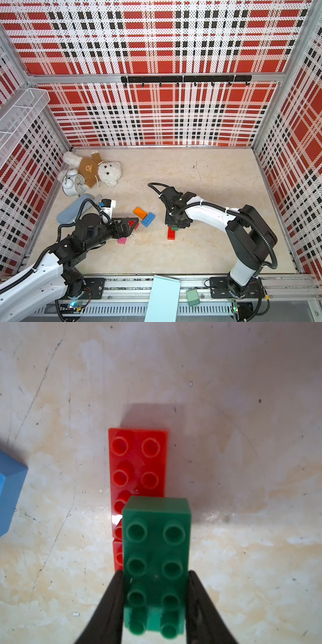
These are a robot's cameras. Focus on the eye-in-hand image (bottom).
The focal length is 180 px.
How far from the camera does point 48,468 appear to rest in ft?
0.413

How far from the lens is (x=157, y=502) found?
9.0 cm

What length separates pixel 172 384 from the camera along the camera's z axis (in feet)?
0.347

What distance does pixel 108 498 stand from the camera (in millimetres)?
130

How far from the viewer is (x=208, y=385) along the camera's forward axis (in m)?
0.104

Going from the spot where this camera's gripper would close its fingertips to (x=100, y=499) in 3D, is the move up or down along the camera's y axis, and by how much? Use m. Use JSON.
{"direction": "up", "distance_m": 0.038}

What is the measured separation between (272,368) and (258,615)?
163mm

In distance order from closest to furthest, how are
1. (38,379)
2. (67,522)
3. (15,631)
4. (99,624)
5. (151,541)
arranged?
1. (99,624)
2. (151,541)
3. (38,379)
4. (67,522)
5. (15,631)

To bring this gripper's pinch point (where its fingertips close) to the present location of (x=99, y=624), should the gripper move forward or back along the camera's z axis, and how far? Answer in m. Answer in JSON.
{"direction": "back", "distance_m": 0.039}

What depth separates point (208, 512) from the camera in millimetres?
126

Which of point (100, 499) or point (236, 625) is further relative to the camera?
point (236, 625)

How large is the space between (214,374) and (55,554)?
17.2 centimetres

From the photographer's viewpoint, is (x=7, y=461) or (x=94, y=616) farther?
(x=7, y=461)

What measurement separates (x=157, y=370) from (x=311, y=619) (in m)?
0.199

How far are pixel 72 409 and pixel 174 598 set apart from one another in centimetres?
11.9

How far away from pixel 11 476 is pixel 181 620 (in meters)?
0.131

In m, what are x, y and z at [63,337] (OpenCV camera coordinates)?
(-0.058, -0.080, 0.102)

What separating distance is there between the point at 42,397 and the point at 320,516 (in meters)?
0.191

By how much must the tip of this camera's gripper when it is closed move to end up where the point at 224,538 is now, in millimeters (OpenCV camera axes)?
(50, -13, 36)

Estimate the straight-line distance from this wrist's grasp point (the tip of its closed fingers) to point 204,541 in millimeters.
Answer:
54

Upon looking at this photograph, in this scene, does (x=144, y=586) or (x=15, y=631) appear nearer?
(x=144, y=586)

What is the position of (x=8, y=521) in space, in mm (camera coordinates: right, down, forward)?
(-124, 29, 138)

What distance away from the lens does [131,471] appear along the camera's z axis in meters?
0.098

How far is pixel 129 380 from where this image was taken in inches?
4.19

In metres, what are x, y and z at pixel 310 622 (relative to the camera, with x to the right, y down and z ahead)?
(0.113, 0.099, 0.148)

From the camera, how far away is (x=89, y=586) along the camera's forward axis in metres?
0.156

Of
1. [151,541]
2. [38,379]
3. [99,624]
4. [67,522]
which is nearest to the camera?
[99,624]
